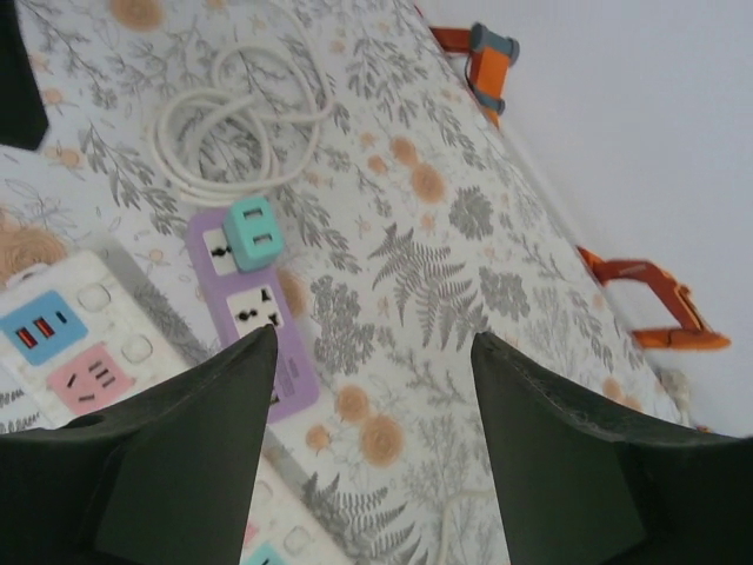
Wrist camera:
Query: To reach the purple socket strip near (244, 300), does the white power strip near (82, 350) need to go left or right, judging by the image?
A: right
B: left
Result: A
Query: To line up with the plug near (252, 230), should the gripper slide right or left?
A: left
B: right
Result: A
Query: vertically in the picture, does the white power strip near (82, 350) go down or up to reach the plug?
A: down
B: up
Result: B
